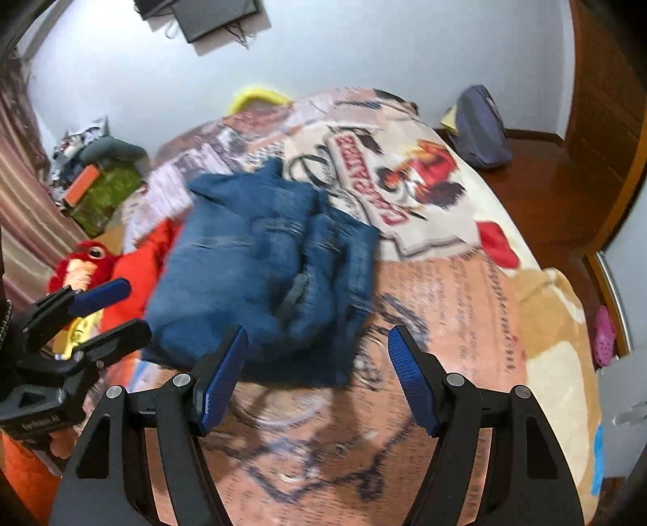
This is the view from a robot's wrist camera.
**Question:** Find which of the printed blanket seen at (404, 174) and the point at (284, 106) lies farther from the camera.
**Answer:** The point at (284, 106)

**Question:** how far away is the point at (453, 119) from the printed blanket seen at (404, 174)
**Answer:** 1.082 m

**Question:** Which one is deeper in the image, the point at (240, 169) or the point at (299, 219)?
**Answer:** The point at (240, 169)

